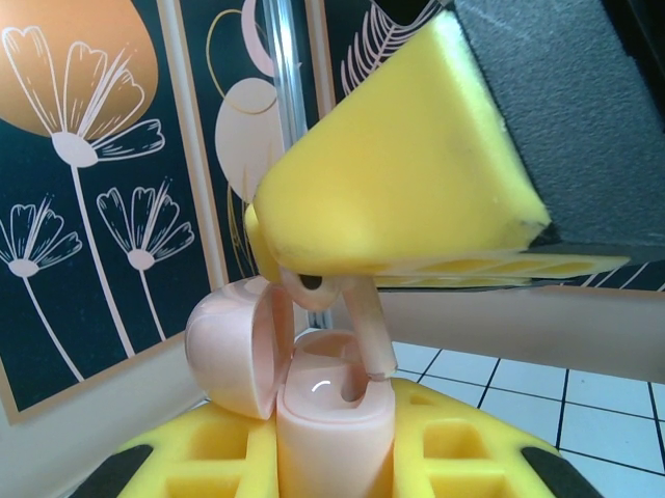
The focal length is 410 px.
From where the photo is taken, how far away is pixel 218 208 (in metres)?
0.730

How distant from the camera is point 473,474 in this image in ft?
0.198

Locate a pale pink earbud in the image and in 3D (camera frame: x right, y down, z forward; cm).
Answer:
(371, 334), at (0.7, 1.5, 7.5)

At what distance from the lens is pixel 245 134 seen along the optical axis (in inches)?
30.68

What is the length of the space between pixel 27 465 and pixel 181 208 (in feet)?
1.281

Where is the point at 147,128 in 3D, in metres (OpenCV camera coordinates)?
(-0.274, -0.184, 0.609)

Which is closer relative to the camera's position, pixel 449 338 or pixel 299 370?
pixel 299 370

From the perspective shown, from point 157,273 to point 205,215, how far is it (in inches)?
5.18

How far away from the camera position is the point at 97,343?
0.555m

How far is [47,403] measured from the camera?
506mm

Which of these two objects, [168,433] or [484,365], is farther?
[484,365]

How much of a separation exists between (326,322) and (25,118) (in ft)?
2.168

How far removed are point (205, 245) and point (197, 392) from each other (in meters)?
0.252

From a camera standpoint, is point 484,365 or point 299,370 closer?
point 299,370

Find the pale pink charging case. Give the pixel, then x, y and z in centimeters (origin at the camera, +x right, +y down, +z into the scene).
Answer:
(333, 416), at (0.0, 2.8, 6.9)

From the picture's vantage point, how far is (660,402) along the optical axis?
1.749ft

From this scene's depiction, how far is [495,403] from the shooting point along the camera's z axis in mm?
574

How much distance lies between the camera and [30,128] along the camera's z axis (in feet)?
1.590

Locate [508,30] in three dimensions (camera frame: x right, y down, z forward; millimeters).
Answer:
(24, -29, 54)
